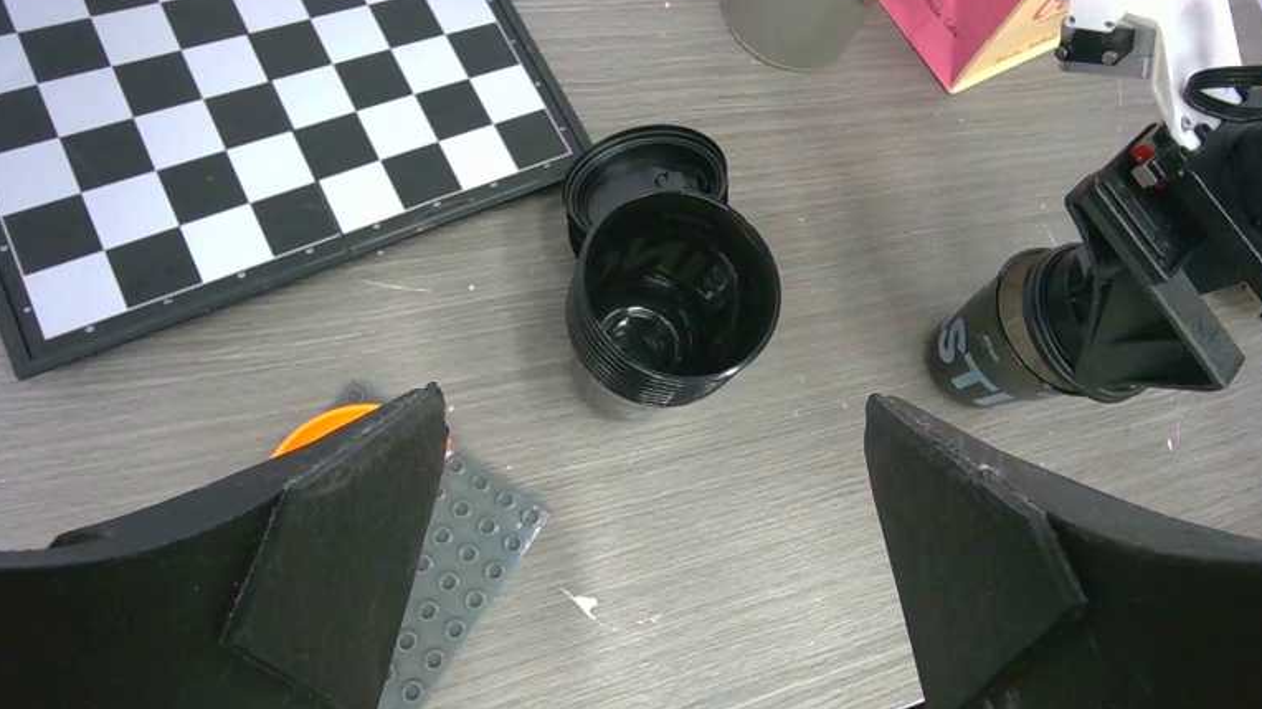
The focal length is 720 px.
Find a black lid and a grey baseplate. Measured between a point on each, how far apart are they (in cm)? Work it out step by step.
Black lid: pixel (648, 159), depth ≈ 40.5 cm
Grey baseplate: pixel (488, 519), depth ≈ 37.2 cm
Gap in the image plane ≈ 21.2 cm
Depth gap = 40.5 - 37.2 = 3.3 cm
Distance = sqrt(gap in the image plane^2 + depth gap^2) = sqrt(21.2^2 + 3.3^2) = 21.5 cm
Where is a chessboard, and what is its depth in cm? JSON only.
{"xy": [265, 95], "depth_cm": 40.8}
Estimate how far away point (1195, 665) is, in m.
0.059
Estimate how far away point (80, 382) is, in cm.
35.5
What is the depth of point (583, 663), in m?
0.368
